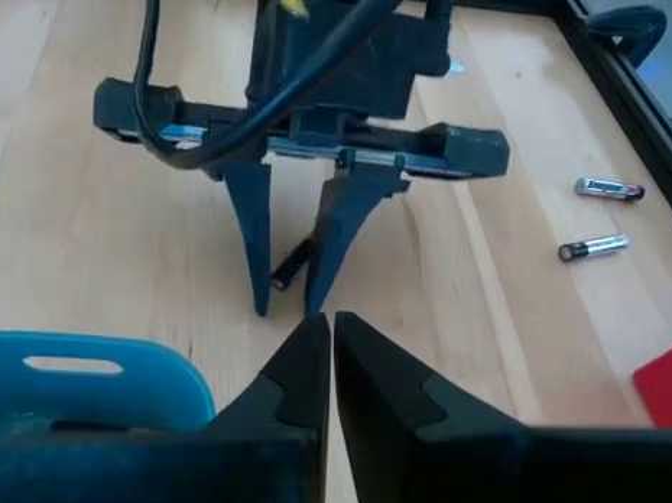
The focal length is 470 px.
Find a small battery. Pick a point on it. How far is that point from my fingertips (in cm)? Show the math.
Where the fingertips would meet: pixel (331, 338), depth ≈ 10.9 cm
Small battery: pixel (591, 187), depth ≈ 31.3 cm
Forward = object depth - fingertip depth = 31.3 - 10.9 = 20.4 cm
Right of the fingertips ≈ 19.5 cm
Down from the fingertips ≈ -6.6 cm
Total distance = √(forward² + right² + down²) = √(20.4² + 19.5² + (-6.6)²) = 29.0 cm
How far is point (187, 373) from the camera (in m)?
0.159
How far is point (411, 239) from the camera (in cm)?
27.7
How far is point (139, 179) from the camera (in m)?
0.274
